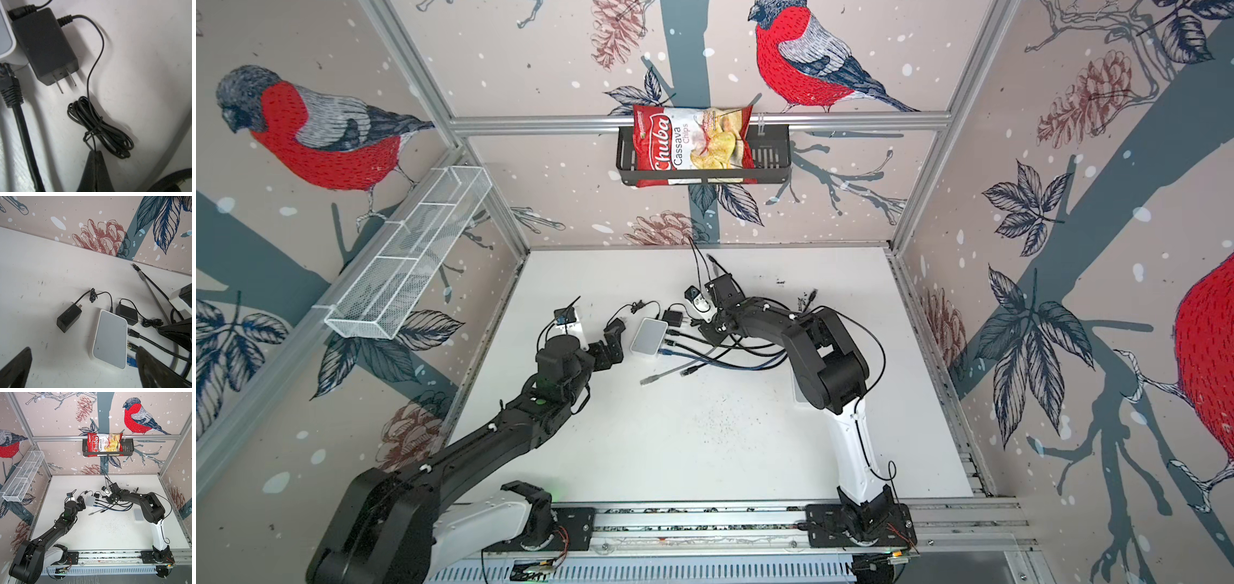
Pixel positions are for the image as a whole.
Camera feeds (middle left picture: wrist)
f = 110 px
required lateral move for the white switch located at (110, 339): right
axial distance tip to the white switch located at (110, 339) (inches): 4
